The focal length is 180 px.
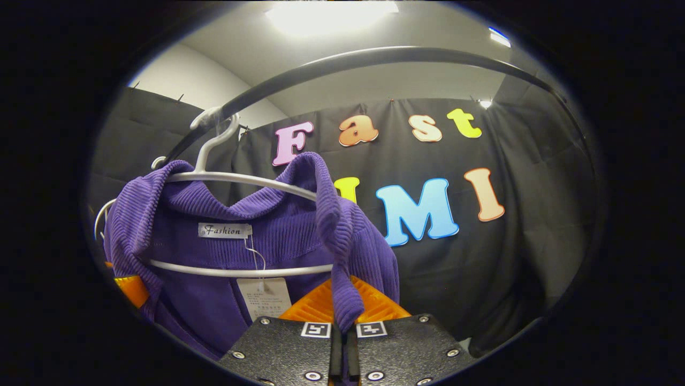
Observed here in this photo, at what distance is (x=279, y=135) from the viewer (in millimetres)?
1024

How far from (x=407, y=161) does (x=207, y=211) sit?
874 millimetres

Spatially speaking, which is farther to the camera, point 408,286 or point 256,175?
point 256,175

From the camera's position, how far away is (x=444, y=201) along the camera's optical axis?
0.703 metres

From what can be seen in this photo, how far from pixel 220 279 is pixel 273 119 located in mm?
2354

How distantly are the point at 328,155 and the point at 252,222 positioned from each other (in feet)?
2.815

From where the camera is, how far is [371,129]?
92.4 centimetres

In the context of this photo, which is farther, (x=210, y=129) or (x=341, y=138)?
(x=341, y=138)

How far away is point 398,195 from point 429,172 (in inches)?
8.42

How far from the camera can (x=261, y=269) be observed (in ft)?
0.452

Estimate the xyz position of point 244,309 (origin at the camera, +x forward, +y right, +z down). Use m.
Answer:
(0.122, -0.106, 0.136)

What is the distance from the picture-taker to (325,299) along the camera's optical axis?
0.096 meters

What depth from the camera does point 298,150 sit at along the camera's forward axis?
0.977 metres

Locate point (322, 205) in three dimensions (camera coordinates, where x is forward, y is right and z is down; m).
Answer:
(0.104, -0.013, 0.006)

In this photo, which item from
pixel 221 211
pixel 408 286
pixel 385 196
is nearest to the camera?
pixel 221 211

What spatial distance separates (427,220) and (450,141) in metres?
0.532

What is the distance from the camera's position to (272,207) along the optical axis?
0.158m

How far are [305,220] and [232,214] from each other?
7.2cm

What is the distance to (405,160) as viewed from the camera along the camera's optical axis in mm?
832

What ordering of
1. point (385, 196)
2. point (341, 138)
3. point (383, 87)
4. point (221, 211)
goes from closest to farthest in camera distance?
point (221, 211), point (385, 196), point (341, 138), point (383, 87)

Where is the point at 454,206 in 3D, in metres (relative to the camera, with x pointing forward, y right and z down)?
(0.683, 0.520, 0.051)

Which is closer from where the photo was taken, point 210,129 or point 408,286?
point 210,129

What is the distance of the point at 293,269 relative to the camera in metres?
0.140
